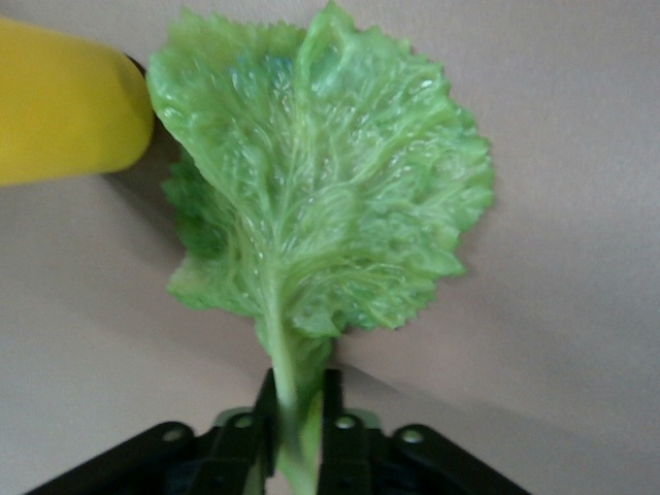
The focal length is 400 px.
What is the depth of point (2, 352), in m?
0.214
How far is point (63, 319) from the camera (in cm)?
19.5
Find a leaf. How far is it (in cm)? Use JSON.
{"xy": [321, 197], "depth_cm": 12.4}
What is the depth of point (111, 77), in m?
0.135
